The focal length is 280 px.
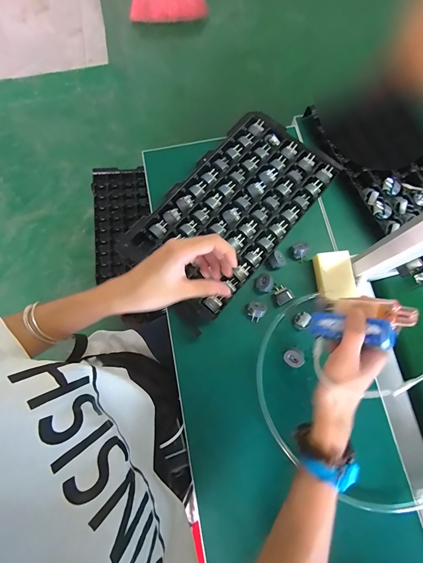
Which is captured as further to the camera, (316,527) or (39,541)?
(316,527)

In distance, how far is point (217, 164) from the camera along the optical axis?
0.49 meters

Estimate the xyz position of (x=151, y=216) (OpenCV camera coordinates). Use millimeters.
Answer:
(-98, -107, 458)

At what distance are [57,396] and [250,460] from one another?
280 millimetres

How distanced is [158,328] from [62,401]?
0.31m

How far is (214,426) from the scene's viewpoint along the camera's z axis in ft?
1.37

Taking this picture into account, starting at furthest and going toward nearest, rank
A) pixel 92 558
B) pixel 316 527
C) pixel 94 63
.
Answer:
pixel 94 63 → pixel 316 527 → pixel 92 558

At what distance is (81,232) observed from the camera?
133.2cm

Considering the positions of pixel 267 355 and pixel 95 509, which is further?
pixel 267 355

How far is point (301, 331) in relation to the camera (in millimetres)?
434

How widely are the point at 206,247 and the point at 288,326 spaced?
0.732 feet

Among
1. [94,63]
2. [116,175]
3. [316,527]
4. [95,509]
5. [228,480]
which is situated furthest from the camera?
[94,63]

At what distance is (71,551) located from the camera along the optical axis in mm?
184

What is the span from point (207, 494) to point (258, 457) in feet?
0.31

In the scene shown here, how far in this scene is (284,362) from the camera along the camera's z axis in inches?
16.70

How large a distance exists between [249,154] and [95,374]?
0.42 metres

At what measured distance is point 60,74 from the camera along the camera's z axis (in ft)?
5.19

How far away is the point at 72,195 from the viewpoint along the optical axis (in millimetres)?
1401

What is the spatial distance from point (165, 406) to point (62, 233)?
1189 mm

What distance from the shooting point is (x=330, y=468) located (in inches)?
10.84

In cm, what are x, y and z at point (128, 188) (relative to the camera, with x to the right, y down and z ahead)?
(-24.2, -27.4, 81.3)

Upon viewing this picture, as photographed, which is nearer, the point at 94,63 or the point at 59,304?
the point at 59,304

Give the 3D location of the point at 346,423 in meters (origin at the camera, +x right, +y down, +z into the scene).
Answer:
(0.138, 0.145, 0.283)
